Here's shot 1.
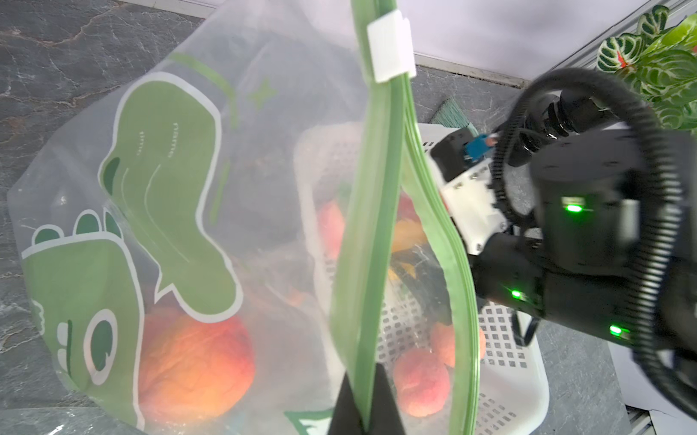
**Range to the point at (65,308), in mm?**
about 222 mm

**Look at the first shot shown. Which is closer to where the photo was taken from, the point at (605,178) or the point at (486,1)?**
the point at (605,178)

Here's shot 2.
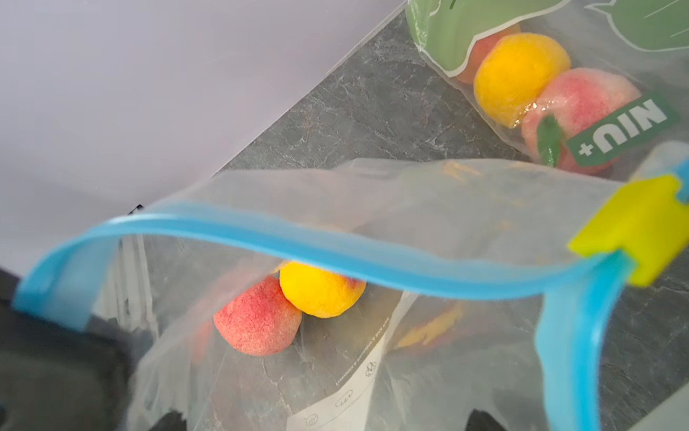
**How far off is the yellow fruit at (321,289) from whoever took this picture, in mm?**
about 271 mm

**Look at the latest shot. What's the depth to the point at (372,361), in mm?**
about 306 mm

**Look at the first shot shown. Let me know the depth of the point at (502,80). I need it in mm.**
about 644 mm

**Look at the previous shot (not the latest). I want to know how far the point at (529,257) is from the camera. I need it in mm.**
about 182 mm

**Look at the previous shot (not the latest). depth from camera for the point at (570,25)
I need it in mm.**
about 548 mm

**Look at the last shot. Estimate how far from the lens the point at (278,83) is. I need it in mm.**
about 541 mm

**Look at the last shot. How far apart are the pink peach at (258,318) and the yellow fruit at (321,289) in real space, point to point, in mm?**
about 64 mm

